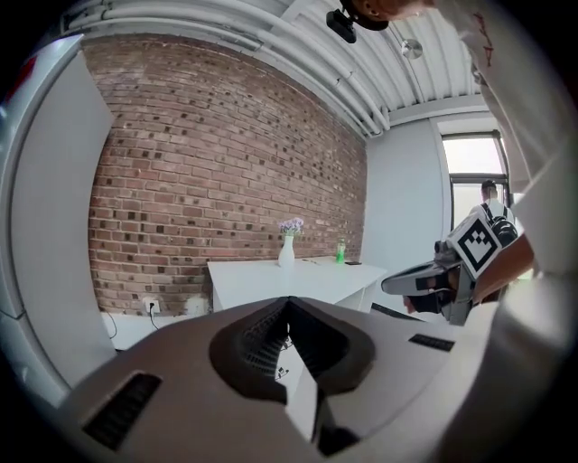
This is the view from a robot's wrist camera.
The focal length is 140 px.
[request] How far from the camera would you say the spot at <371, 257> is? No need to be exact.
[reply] Estimated at 6 feet.
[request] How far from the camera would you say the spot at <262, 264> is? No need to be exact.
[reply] Estimated at 3 feet.
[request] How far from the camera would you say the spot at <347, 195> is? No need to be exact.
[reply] Estimated at 5 feet.
